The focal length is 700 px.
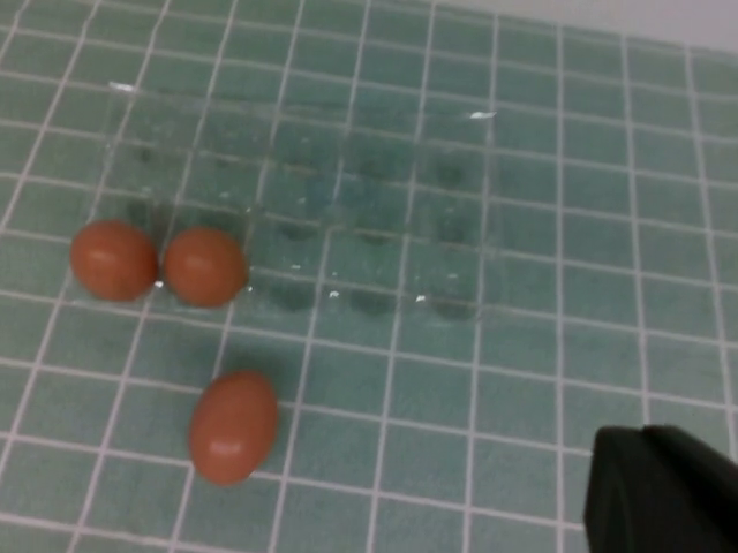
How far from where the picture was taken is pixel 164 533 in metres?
0.346

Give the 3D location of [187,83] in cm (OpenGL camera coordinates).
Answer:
(-12.0, 13.9, -46.9)

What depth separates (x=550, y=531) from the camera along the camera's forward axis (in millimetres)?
360

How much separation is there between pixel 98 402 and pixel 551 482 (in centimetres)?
24.2

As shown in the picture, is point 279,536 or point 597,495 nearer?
point 597,495

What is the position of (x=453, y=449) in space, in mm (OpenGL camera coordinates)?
(46, -84, -374)

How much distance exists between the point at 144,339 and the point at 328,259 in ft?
0.371

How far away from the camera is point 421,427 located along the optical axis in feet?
1.238

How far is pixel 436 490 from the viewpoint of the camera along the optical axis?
1.194ft

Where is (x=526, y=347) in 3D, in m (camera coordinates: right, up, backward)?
(0.092, -0.032, -0.402)

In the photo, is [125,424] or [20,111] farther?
[20,111]

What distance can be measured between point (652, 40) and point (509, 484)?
351mm

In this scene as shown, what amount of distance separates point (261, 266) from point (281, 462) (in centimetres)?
11.6

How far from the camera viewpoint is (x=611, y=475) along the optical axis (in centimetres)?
10.3

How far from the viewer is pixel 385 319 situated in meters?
0.403

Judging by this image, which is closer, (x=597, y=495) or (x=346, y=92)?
(x=597, y=495)

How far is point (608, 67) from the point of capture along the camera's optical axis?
0.504 meters

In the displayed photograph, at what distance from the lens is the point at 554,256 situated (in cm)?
43.1

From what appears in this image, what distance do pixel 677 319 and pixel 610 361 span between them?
53 millimetres

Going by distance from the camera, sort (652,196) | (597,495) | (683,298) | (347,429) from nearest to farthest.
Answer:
(597,495) → (347,429) → (683,298) → (652,196)

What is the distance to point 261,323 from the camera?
1.302ft

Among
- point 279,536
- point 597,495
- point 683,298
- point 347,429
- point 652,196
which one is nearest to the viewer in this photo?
point 597,495
